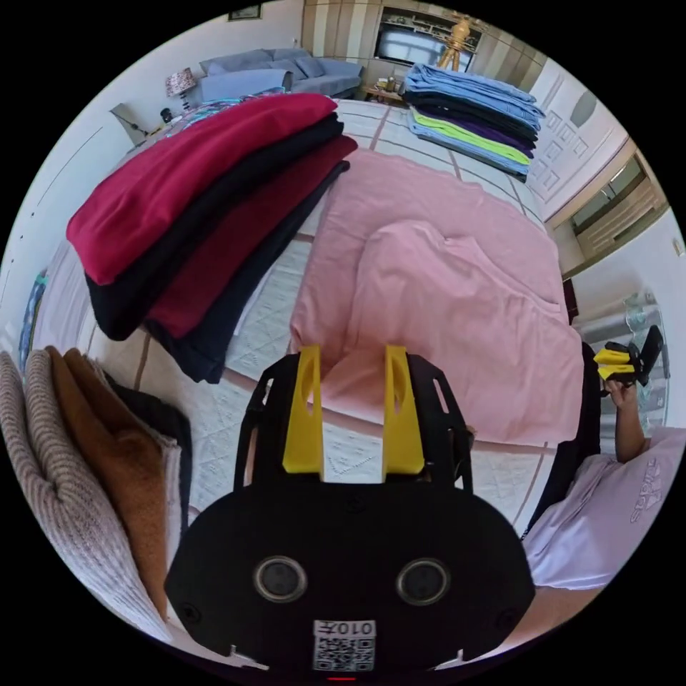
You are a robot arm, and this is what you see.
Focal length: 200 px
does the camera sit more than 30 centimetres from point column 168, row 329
No
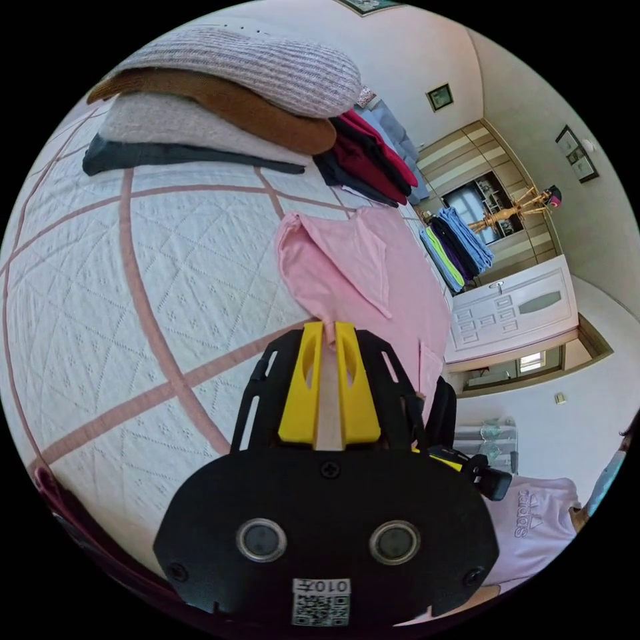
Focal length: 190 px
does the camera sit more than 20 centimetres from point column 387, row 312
Yes
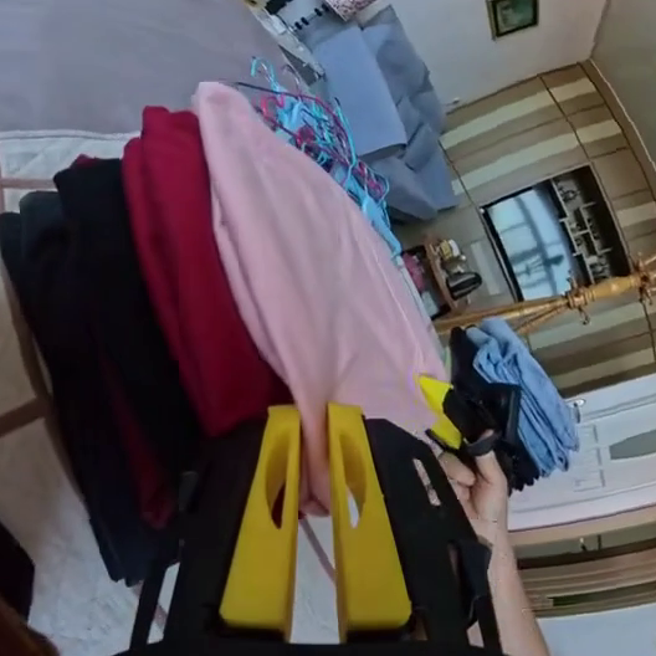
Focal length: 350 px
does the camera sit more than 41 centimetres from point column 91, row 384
No
